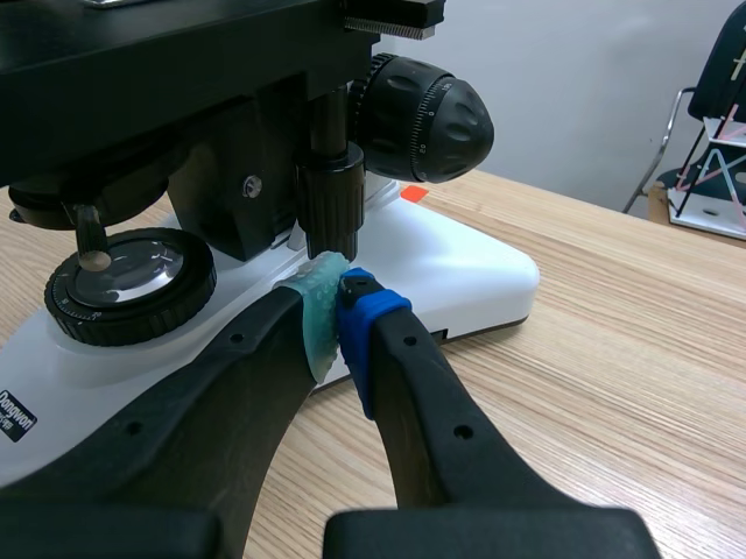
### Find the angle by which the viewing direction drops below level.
41°.

